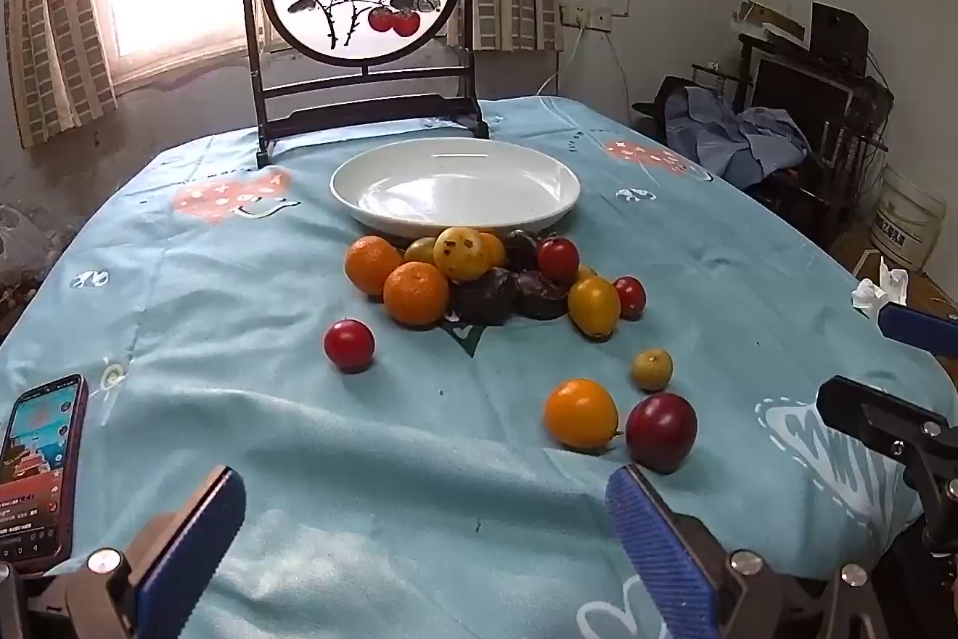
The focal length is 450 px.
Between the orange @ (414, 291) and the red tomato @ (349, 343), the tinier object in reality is the red tomato.
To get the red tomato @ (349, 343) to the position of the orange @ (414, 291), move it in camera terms 3.9 cm right, 3.4 cm up and 2.3 cm forward.
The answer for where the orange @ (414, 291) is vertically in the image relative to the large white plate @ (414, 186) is down.
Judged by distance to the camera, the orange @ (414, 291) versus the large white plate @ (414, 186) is closer.
